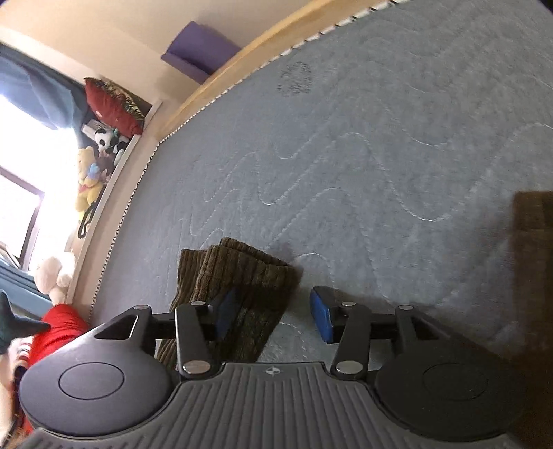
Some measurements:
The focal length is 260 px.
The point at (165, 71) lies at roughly 850 millimeters from the camera.
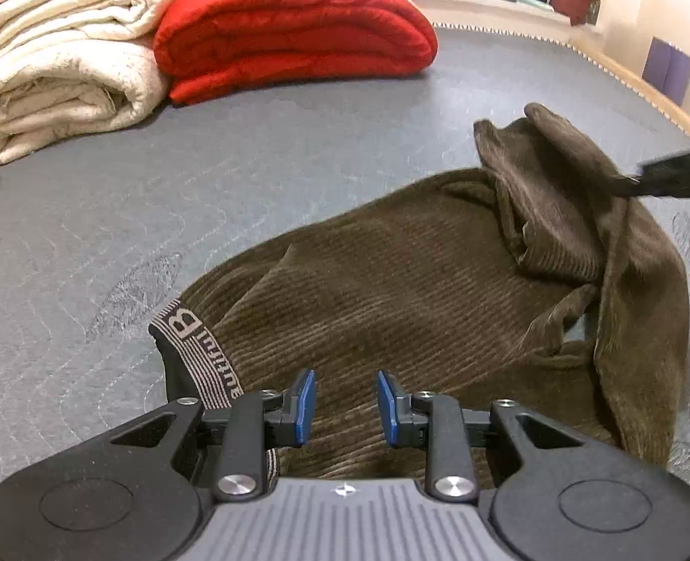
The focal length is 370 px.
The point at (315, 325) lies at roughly 288 millimeters from the camera.
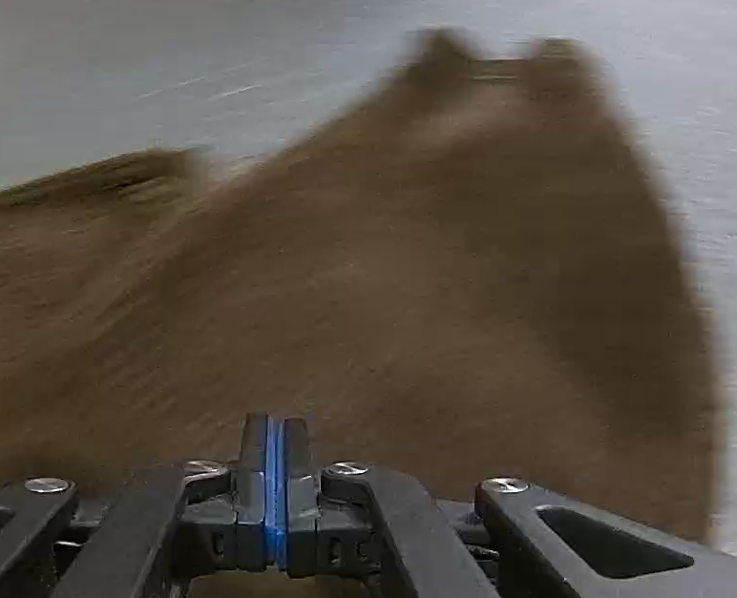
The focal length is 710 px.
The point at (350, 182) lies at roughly 257 millimeters from the camera.
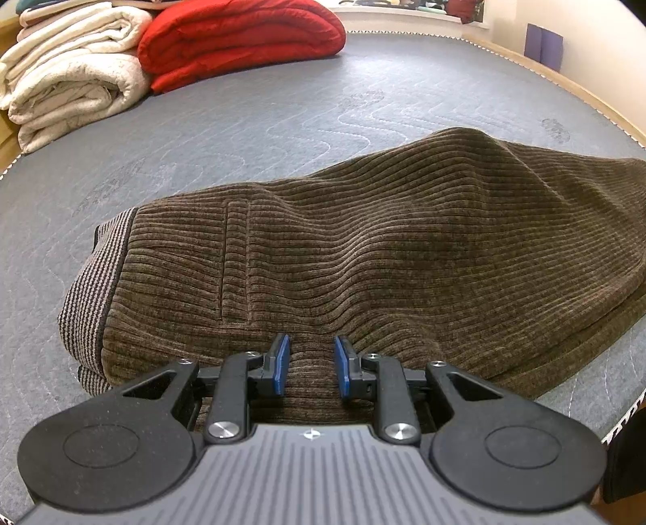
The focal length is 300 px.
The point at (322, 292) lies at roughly 151 millimeters from the camera.
